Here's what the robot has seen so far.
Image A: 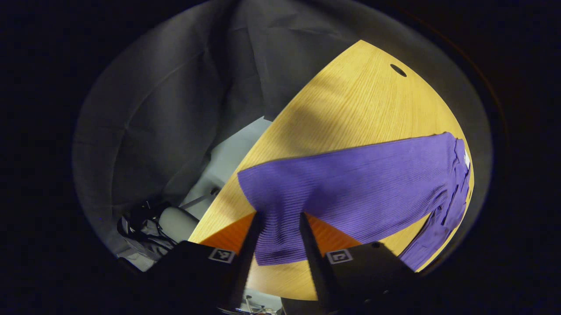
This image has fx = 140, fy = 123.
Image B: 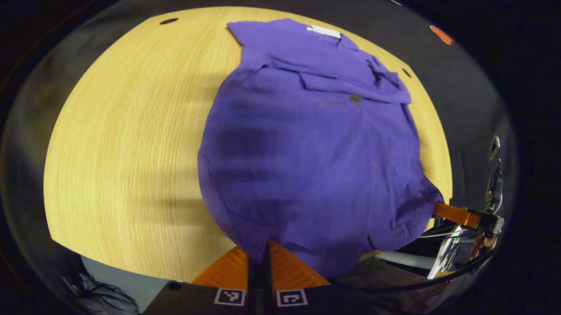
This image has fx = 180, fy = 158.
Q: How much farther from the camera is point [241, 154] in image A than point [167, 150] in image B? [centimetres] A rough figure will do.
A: 88 centimetres
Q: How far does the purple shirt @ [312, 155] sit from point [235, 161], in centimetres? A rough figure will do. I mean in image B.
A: roughly 10 centimetres
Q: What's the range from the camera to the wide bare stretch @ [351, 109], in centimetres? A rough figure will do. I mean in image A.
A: roughly 15 centimetres
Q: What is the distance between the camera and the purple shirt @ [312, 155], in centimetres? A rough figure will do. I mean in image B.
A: roughly 23 centimetres
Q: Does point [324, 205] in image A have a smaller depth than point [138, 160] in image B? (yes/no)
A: yes
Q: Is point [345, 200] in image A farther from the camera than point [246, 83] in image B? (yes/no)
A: no
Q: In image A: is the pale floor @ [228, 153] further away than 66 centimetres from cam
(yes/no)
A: yes
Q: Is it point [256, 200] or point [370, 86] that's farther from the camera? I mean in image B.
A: point [370, 86]
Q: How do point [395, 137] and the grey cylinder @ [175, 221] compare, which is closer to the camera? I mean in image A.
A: point [395, 137]
